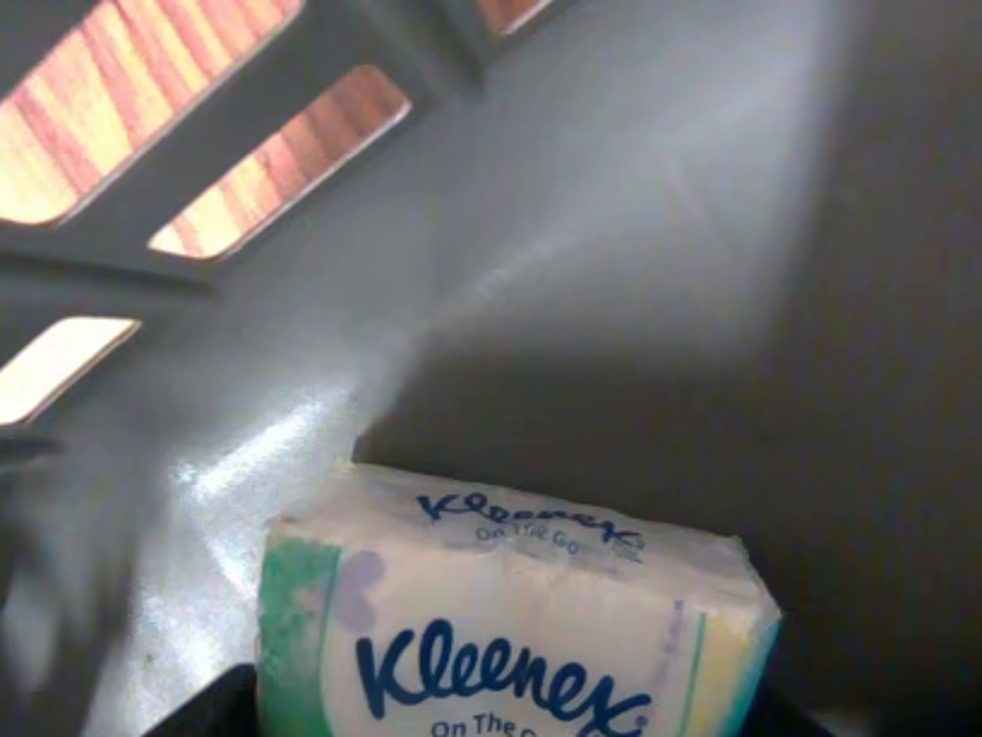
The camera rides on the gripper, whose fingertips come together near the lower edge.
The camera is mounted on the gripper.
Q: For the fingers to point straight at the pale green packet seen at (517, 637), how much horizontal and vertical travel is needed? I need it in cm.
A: Right 0.4 centimeters, up 2.4 centimeters.
